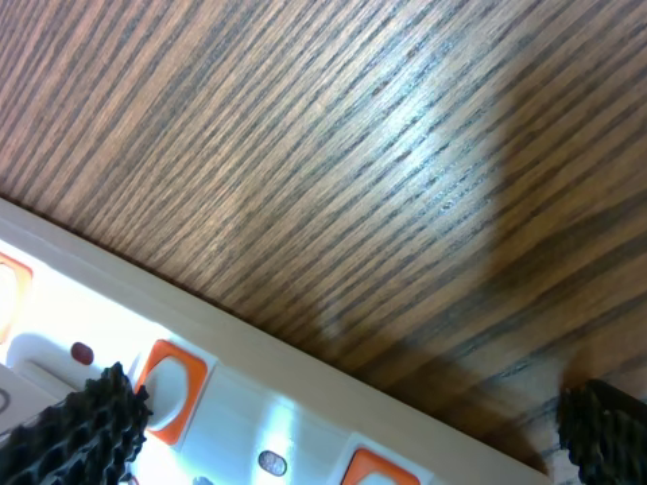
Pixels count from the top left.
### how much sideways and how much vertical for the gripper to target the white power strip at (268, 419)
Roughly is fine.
2 centimetres left, 1 centimetre down

